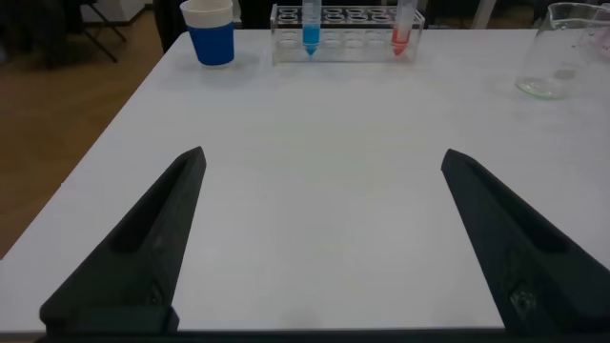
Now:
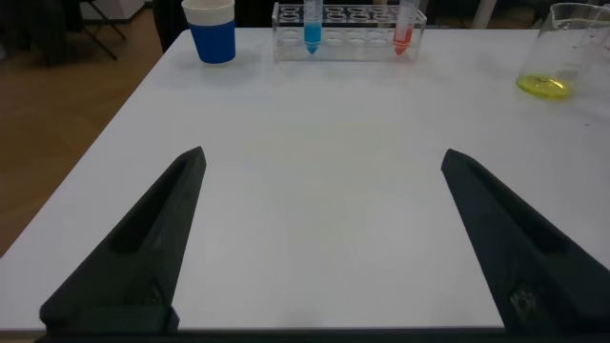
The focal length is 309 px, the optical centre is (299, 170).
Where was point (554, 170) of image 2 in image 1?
[552, 170]
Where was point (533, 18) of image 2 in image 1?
[532, 17]
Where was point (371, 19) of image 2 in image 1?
[369, 20]
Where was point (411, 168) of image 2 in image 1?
[409, 168]
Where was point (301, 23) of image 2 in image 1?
[300, 24]
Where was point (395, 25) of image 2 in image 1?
[393, 26]
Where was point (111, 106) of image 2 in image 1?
[112, 108]
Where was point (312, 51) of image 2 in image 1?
[310, 53]
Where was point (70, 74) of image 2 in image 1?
[70, 76]
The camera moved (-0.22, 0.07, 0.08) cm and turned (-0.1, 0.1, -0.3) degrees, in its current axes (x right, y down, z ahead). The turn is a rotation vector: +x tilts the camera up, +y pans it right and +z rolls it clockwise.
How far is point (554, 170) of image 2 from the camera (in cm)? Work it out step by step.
In image 1: (552, 170)
Lens distortion: small
Without the rotation = (552, 170) rotated by (0.1, -0.1, 0.3) degrees = (551, 171)
Shift in x = 551 - 554 = -3 px, too small to triangulate
Depth: about 33.0 cm
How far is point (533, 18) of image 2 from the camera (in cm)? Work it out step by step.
In image 1: (532, 17)
Lens distortion: small
Without the rotation = (532, 17) rotated by (0.1, -0.1, 0.3) degrees = (532, 18)
Shift in x = 532 - 533 = -1 px, too small to triangulate
Depth: about 286.9 cm
